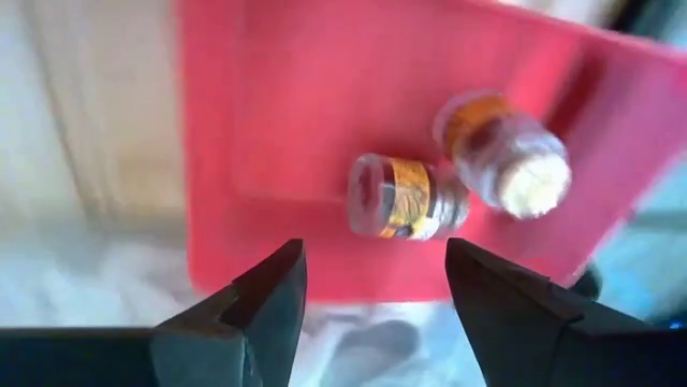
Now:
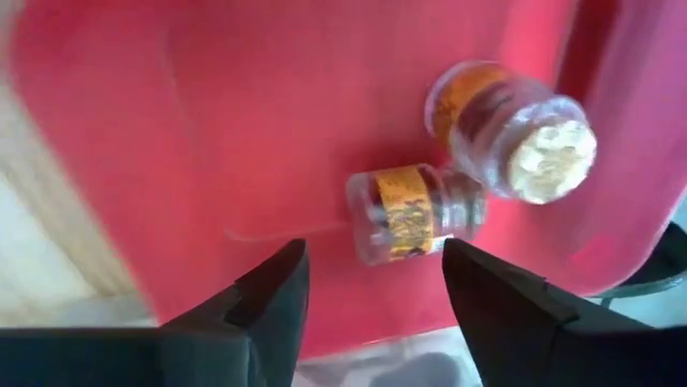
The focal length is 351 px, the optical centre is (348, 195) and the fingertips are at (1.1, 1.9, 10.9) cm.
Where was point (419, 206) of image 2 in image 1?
[423, 191]
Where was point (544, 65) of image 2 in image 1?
[538, 111]
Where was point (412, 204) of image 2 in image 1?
[419, 188]
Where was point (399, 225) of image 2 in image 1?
[403, 201]
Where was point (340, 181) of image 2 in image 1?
[351, 162]
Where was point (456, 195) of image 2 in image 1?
[448, 195]
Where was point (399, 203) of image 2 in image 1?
[409, 185]
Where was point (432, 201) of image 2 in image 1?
[430, 194]
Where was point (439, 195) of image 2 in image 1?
[436, 191]
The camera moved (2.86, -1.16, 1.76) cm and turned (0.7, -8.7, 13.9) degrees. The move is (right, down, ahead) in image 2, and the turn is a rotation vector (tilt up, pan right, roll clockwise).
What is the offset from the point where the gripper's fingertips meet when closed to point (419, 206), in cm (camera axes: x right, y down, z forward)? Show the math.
In image 1: (423, 191)
Lens distortion: small
Without the rotation = (423, 191) rotated by (-0.7, 8.7, -13.9) degrees = (478, 170)
Shift in x = 478 - 419 = 59 px
Pixels from centre = 478 - 348 = 130 px
Depth = (focal length * move right - pixels from centre * move ahead) / shift = (351 * 2.86 - 130 * 1.76) / 59 = (1003.86 - 228.8) / 59 = 775.06 / 59 = 13.1 cm
Right of the camera = (x - centre x) * depth / focal length = (419 - 348) * 13.1 / 351 = 2.6 cm
Down from the camera = (y - centre y) * depth / focal length = (206 - 195) * 13.1 / 351 = 0.4 cm
Offset = (right, down, depth) - fingertips = (2.6, 0.4, 13.1) - (1.1, 1.9, 10.9) = (1.5, -1.5, 2.2) cm
Between the fingers? no
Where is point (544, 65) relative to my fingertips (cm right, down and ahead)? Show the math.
In image 1: (538, 111)
Lens distortion: small
Without the rotation = (538, 111) rotated by (-0.7, 8.7, -13.9) degrees = (583, 54)
Shift in x = 583 - 544 = 39 px
Pixels from centre = 583 - 348 = 235 px
Depth = (focal length * move right - pixels from centre * move ahead) / shift = (351 * 2.86 - 235 * 1.76) / 39 = (1003.86 - 413.6) / 39 = 590.26 / 39 = 15.1 cm
Right of the camera = (x - centre x) * depth / focal length = (544 - 348) * 15.1 / 351 = 8.4 cm
Down from the camera = (y - centre y) * depth / focal length = (65 - 195) * 15.1 / 351 = -5.6 cm
Offset = (right, down, depth) - fingertips = (8.4, -5.6, 15.1) - (1.1, 1.9, 10.9) = (7.3, -7.5, 4.2) cm
Between the fingers? no
